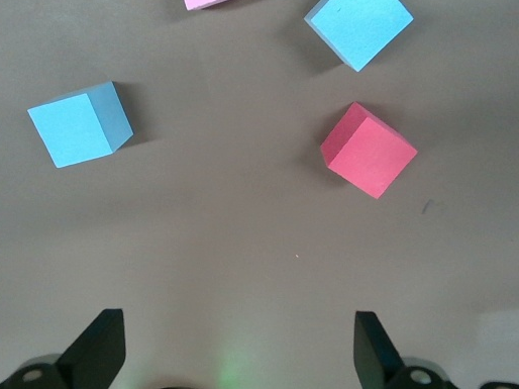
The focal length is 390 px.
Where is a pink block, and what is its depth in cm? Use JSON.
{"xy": [362, 150], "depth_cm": 36.1}
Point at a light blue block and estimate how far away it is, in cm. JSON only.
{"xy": [357, 18], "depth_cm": 31.3}
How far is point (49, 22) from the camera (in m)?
0.374
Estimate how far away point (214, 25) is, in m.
0.373
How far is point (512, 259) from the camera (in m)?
0.482
